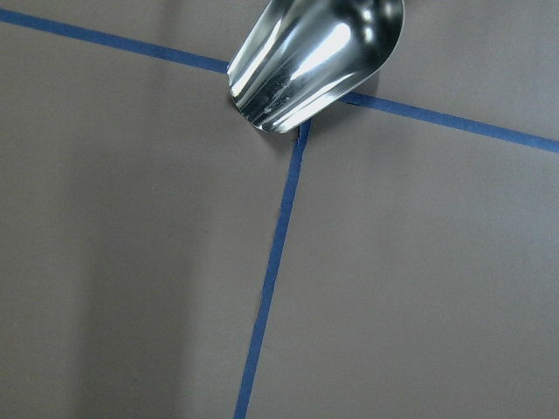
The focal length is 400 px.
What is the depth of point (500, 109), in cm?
35.4
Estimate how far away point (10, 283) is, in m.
0.34
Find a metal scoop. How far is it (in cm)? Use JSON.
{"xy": [309, 51], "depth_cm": 31.4}
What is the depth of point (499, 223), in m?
0.36
